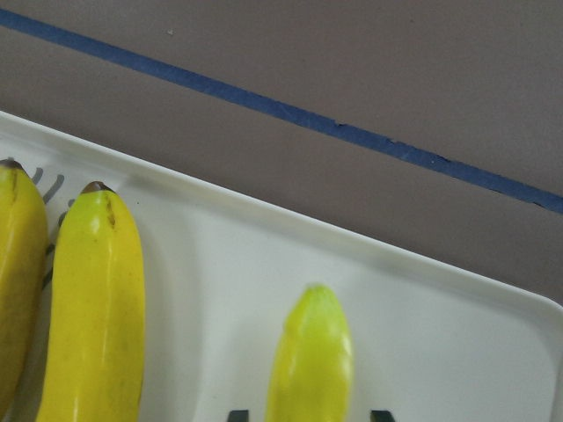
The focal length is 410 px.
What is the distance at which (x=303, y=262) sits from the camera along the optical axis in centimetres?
21.2

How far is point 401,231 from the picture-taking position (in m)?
0.220

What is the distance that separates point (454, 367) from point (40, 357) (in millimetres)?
207

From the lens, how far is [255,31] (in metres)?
0.239

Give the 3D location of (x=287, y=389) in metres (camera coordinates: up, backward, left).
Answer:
(-0.070, -0.162, -0.002)

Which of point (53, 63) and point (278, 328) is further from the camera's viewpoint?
point (53, 63)

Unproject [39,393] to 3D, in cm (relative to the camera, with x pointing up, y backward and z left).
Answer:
(-8.8, -19.9, 11.9)

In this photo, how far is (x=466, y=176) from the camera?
22.8 cm

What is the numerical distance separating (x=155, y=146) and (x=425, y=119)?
0.152 m

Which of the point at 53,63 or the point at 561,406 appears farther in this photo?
the point at 53,63

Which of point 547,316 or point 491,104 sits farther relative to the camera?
point 491,104

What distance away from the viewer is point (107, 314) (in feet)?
0.580

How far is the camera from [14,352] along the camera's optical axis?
0.185 metres

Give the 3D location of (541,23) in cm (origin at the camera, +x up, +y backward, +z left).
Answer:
(11.7, -24.9, -15.9)

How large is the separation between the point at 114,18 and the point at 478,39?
8.48 inches

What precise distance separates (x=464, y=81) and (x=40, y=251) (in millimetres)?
246

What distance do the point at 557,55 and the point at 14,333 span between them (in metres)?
0.330

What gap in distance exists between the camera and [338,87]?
9.23 inches

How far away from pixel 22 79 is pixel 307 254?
0.185 meters

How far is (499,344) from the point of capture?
207mm

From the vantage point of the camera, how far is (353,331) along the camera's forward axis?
0.206 m
